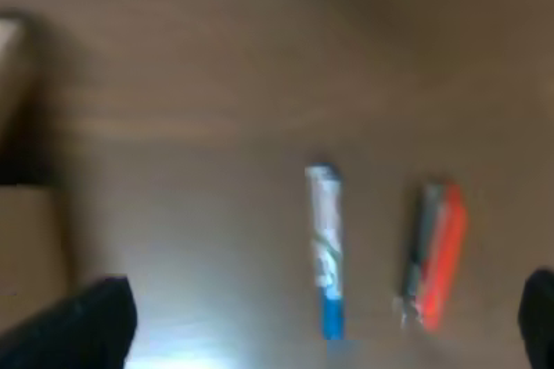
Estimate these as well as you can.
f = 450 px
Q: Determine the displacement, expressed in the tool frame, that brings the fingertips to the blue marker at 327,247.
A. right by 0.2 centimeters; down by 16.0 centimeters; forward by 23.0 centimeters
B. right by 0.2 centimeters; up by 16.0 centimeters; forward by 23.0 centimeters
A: A
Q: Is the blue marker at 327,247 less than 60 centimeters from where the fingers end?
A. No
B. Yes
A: B
